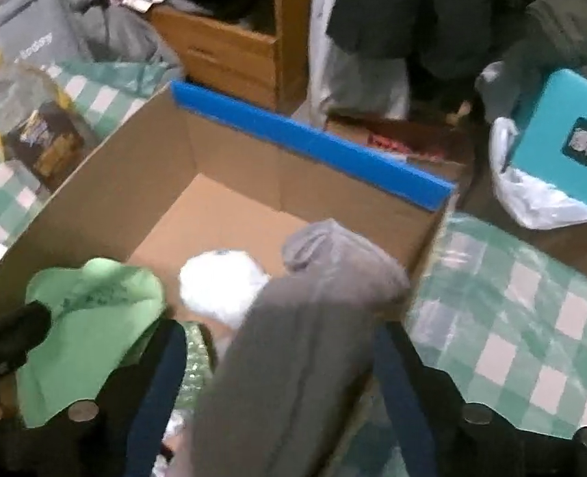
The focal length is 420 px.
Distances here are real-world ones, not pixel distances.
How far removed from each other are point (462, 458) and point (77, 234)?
0.939ft

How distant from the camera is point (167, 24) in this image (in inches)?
32.50

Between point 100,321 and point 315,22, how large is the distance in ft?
1.831

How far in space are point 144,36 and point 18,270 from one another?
2.487 feet

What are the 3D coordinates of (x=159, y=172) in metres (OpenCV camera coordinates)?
(-0.111, -0.055, 0.336)

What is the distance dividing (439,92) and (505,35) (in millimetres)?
329

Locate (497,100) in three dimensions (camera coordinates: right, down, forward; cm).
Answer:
(29.0, -19.1, 52.3)

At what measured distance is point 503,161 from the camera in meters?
0.461

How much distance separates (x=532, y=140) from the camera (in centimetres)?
41.9

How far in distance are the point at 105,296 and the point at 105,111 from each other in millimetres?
252

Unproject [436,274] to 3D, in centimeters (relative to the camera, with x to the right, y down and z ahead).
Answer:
(11.5, 2.9, 32.5)

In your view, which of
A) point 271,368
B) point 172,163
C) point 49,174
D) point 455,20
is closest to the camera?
point 271,368

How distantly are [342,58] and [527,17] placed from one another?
340 mm

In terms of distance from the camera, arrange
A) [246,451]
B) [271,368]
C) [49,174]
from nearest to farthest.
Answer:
[246,451], [271,368], [49,174]

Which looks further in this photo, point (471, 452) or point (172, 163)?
point (172, 163)

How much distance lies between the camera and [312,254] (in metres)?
0.245

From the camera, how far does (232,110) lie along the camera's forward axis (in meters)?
0.286

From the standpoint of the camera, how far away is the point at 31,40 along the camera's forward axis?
0.456 meters

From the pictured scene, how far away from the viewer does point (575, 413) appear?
0.271m

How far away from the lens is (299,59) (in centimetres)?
77.8

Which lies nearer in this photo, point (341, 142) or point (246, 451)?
point (246, 451)

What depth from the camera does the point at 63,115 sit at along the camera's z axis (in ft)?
0.938

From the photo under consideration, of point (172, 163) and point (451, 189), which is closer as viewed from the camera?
point (451, 189)
